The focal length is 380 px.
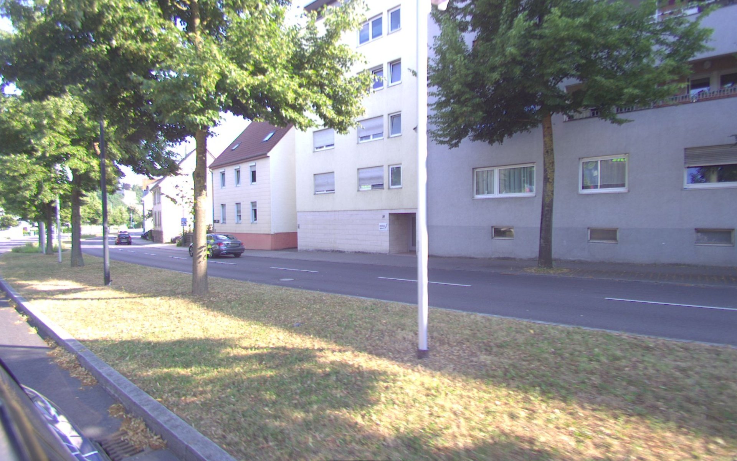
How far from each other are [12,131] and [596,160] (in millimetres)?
21275

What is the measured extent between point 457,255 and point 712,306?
10971 mm

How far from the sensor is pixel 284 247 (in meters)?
28.4

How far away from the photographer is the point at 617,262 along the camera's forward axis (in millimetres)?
13780

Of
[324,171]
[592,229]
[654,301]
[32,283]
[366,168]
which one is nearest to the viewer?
[654,301]

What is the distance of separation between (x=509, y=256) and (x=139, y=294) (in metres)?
13.6

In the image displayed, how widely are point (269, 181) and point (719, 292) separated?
24.6m

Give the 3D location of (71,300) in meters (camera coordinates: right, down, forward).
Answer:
(-6.20, 1.47, 8.17)

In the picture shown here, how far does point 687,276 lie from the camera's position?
10610 millimetres

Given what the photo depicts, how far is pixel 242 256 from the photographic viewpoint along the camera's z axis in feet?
74.9

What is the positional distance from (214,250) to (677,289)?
2062cm

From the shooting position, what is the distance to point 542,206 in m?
15.3

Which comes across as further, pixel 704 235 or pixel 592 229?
pixel 592 229

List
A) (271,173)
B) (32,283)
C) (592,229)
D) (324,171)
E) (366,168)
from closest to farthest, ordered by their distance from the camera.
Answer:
1. (32,283)
2. (592,229)
3. (366,168)
4. (324,171)
5. (271,173)

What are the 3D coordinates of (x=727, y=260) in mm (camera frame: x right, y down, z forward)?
(11345, 954, 11927)

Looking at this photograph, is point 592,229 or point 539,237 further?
point 539,237

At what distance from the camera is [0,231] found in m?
71.4

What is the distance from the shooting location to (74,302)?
7812 millimetres

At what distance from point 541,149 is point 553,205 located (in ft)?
11.1

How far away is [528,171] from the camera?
1593 cm

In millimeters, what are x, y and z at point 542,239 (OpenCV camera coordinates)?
(6164, 358, 13170)

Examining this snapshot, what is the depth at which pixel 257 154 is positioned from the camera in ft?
92.9

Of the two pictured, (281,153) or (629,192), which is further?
(281,153)
